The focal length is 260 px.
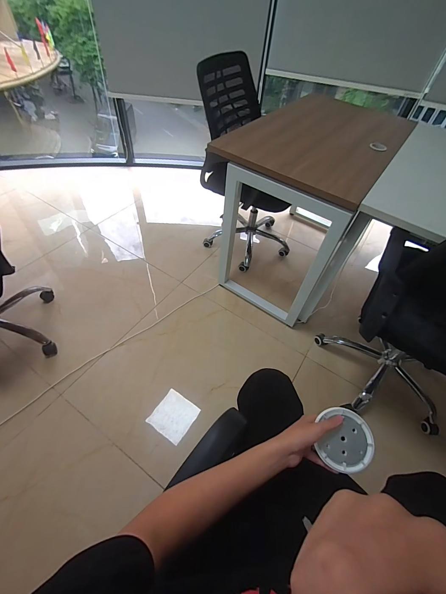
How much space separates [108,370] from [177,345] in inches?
13.44

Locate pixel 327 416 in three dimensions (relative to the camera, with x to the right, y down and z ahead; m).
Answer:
(0.207, 0.235, 0.516)

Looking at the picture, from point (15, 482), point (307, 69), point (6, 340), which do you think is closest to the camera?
point (15, 482)

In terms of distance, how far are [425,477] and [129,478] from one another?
95.6cm

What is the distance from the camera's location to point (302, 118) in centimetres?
123.6

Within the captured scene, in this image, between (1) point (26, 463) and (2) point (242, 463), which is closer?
(2) point (242, 463)

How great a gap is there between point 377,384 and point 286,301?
63.1 centimetres

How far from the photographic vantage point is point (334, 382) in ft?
4.143

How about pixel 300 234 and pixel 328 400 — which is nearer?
pixel 328 400

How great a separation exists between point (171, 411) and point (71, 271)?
1.067m

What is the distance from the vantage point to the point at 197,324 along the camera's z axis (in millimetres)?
1438

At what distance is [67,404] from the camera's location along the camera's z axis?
1.146m

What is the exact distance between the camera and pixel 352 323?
61.50 inches

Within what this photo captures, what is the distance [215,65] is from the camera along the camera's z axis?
1.229 metres

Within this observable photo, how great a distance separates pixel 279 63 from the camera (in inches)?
82.23

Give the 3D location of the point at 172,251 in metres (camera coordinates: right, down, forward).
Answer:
(-0.355, -0.322, 1.852)

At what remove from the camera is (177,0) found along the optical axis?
65.66 inches

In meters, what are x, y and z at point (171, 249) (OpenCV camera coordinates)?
(-0.364, -0.337, 1.866)

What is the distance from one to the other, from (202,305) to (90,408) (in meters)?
0.740

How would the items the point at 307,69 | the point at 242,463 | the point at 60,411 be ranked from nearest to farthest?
the point at 242,463
the point at 60,411
the point at 307,69

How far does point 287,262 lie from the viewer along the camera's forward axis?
184.1cm

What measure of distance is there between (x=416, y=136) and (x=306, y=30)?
1243 mm

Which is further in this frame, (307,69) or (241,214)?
(307,69)
